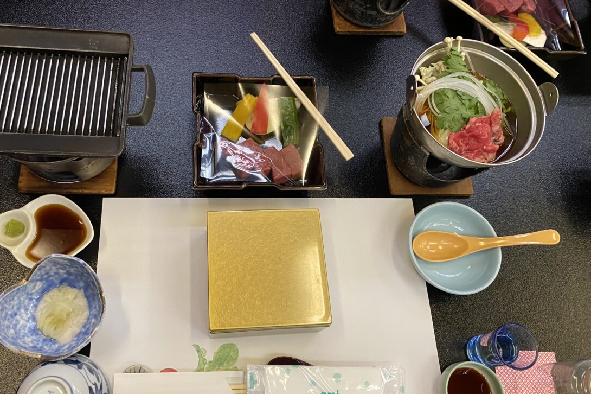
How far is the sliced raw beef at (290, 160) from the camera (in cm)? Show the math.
Opposite edges: (285, 147), (300, 178)
Real span ≈ 4.1 cm
Span in the image = √((300 - 285)² + (178 - 147)²) = 34 px
Focal length ≈ 500 px
Depth = focal length × real span / span in the image = 500 × 4.1 / 34 = 60.3 cm
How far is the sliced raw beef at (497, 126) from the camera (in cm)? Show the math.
Opposite edges: (496, 108), (499, 145)
Real span ≈ 4.2 cm
Span in the image = √((499 - 496)² + (145 - 108)²) = 37 px
Depth = focal length × real span / span in the image = 500 × 4.2 / 37 = 56.8 cm
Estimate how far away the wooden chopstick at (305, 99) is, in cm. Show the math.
Opposite edges: (250, 33), (351, 159)
Real span ≈ 18.8 cm
Span in the image = √((351 - 250)² + (159 - 33)²) = 161 px
Depth = focal length × real span / span in the image = 500 × 18.8 / 161 = 58.4 cm
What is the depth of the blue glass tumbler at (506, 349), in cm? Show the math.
Opposite edges: (465, 344), (538, 350)
Real span ≈ 8.2 cm
Span in the image = √((538 - 465)² + (350 - 344)²) = 73 px
Depth = focal length × real span / span in the image = 500 × 8.2 / 73 = 56.2 cm
